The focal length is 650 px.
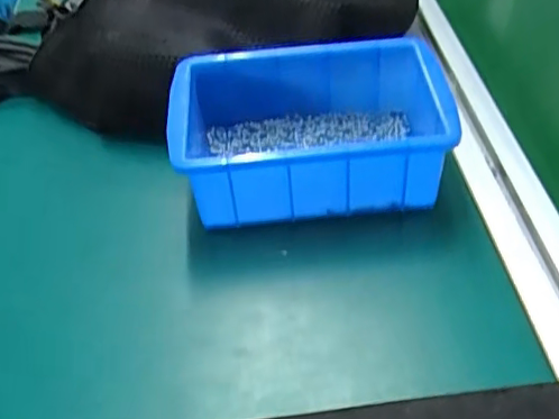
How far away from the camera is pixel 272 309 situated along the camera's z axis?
1.054 feet

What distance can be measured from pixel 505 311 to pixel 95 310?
205mm

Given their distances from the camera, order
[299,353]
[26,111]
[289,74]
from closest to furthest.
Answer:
[299,353] < [289,74] < [26,111]

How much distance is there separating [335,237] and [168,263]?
9.1 centimetres

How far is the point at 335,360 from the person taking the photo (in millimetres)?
295

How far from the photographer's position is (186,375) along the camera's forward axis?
298mm

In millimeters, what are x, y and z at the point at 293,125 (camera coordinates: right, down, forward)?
(9, -52, 407)

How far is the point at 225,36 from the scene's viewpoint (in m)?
0.431

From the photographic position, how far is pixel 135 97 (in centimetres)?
40.7

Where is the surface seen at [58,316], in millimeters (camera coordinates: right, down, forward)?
(-113, 55, 336)

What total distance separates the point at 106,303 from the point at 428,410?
0.173m

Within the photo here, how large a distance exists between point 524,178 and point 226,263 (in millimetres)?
205

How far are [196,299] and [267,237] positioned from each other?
0.171 feet

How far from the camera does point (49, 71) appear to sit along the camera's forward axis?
0.458 metres

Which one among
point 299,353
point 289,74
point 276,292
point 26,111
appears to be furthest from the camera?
point 26,111

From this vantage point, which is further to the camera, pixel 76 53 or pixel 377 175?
pixel 76 53

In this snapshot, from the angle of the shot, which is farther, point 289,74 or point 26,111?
point 26,111

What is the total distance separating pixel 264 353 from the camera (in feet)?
0.992

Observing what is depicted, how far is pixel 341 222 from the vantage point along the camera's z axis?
358 millimetres

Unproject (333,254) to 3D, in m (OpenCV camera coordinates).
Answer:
(0.029, 0.024, 0.343)

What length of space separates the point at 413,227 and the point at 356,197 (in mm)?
36

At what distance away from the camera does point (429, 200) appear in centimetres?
36.0

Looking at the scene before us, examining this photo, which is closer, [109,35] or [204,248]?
[204,248]
